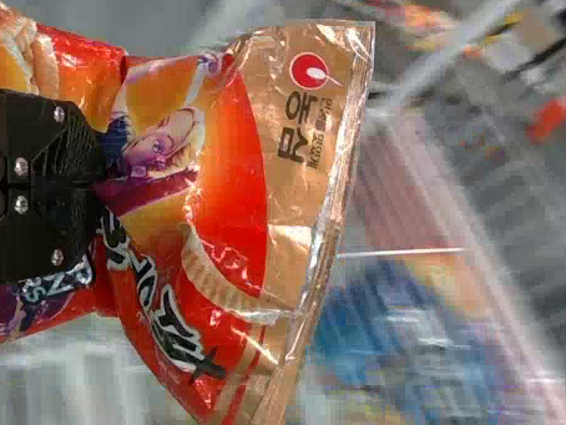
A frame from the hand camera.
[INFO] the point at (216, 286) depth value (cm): 14.5
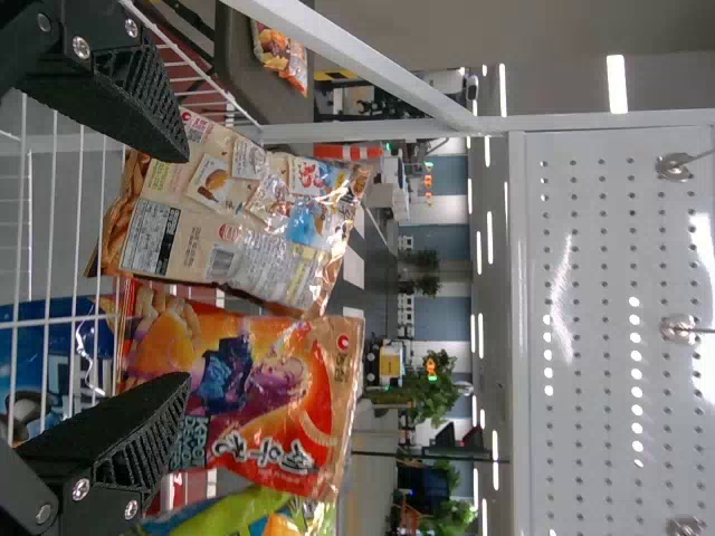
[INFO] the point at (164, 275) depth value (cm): 36.6
